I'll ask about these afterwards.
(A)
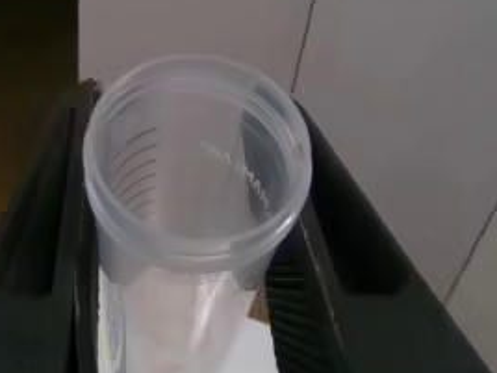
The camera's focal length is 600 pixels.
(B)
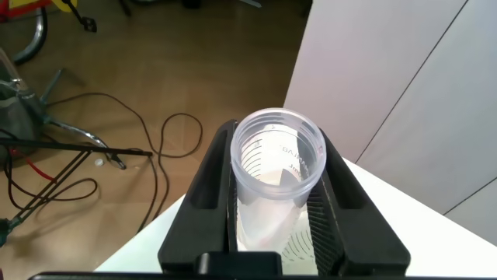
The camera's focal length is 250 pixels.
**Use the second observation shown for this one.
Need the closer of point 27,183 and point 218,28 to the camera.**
point 27,183

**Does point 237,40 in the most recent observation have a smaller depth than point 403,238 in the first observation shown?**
No

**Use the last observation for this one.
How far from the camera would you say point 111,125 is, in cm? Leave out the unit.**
135.8

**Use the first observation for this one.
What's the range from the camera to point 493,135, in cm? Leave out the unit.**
113.4

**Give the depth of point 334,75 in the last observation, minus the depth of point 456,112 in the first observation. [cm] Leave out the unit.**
-19.2

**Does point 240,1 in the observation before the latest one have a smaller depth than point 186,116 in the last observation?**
Yes

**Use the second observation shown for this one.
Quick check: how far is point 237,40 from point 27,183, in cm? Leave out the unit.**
176.7

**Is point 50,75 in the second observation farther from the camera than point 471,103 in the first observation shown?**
Yes

